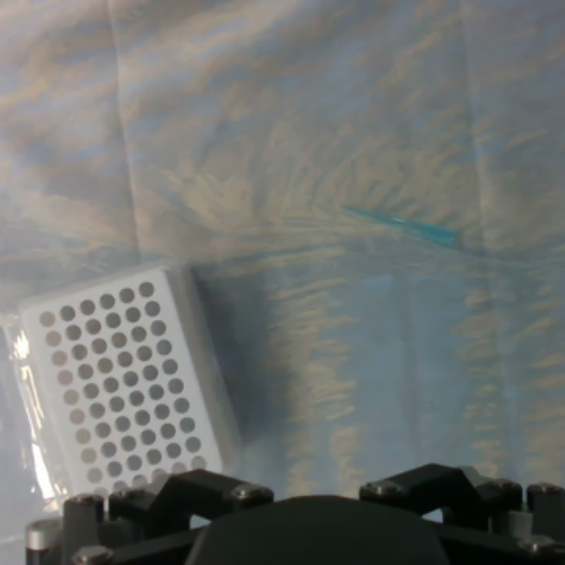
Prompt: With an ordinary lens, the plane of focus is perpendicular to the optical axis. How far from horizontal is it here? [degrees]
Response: around 3 degrees

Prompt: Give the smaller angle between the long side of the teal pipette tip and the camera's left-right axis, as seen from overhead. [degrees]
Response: around 18 degrees

